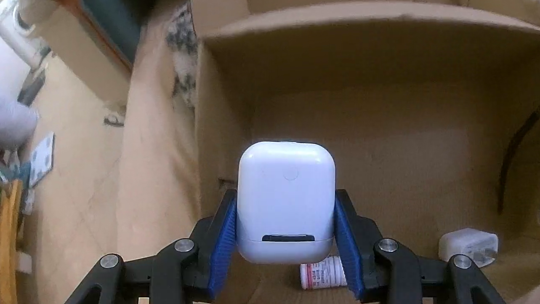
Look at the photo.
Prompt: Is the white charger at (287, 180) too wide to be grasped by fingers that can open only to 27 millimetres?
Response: yep

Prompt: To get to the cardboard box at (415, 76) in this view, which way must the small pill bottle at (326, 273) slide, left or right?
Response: right

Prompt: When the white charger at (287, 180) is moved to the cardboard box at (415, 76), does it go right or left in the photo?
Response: right

